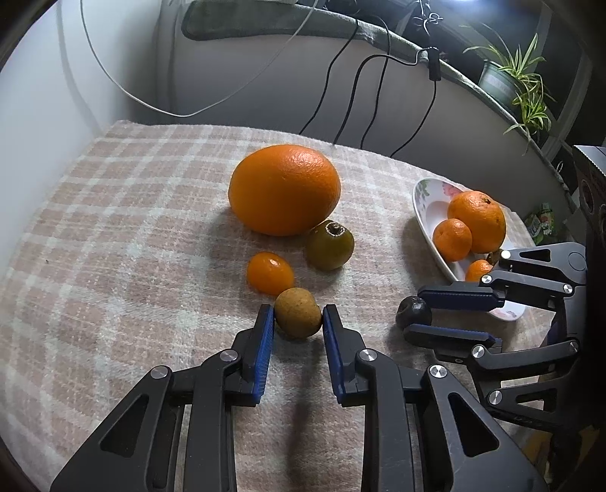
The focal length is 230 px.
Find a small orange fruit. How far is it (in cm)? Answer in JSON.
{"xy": [451, 234], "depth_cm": 16.6}
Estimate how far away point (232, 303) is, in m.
0.128
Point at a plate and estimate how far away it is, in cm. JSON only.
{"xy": [432, 193], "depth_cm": 21.8}
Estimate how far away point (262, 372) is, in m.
0.079
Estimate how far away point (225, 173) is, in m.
0.194
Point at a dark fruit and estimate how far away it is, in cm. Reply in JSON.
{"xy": [413, 310], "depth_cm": 12.8}
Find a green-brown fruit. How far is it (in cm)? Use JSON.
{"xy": [329, 248], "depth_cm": 14.2}
